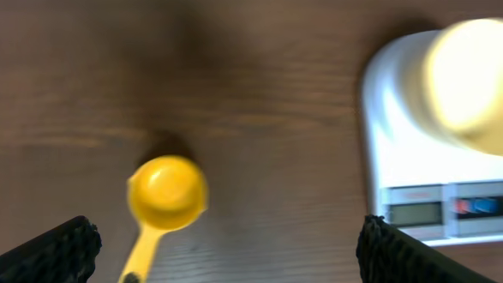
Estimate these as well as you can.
The left-right offset of the yellow scoop with respect to the end effector is 62 mm left.
The gap between the jaw tips and the scale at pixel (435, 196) is about 280 mm.
The fingertips would draw level with the yellow scoop after a forward move of 150 mm.
